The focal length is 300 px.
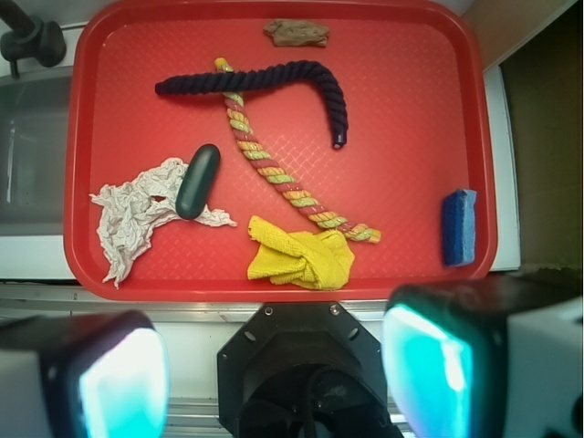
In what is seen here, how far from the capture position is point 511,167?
0.298 m

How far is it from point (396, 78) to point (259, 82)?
136 mm

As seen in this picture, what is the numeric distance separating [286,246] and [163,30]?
0.249m

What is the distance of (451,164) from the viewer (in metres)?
0.287

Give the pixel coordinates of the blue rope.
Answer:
(275, 79)

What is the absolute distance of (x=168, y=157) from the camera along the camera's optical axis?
28.1cm

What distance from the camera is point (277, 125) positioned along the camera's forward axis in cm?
28.4

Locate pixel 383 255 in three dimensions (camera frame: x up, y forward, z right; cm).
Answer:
(-2.9, 27.8, 9.9)

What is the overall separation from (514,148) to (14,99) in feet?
1.801

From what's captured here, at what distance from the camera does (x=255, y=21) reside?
29.1 centimetres

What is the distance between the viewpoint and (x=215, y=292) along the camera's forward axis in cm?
26.0

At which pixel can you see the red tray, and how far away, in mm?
(90,138), 281 mm

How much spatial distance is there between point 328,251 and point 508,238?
0.197m

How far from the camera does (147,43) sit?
0.290 meters

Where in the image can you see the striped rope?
[282, 182]

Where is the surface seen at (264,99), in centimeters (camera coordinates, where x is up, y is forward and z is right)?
(11.9, 28.5, -1.3)

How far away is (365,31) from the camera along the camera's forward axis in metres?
0.292
